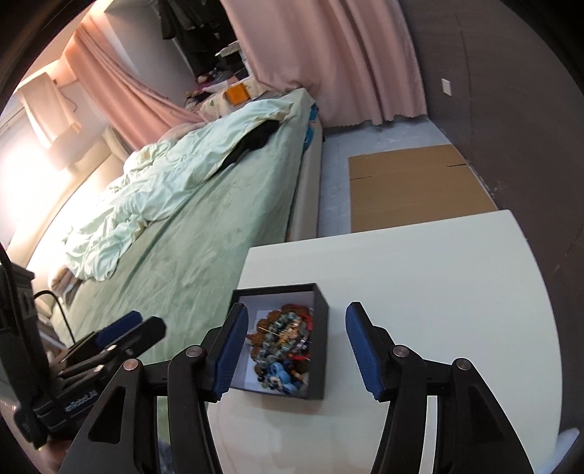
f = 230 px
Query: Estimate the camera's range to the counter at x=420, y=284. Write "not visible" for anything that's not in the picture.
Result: 237 mm
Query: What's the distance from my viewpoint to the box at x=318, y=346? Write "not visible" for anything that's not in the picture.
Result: 210 mm
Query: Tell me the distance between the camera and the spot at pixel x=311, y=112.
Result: 1146 mm
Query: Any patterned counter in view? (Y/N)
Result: N
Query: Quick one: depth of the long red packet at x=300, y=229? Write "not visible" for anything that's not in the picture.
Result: not visible
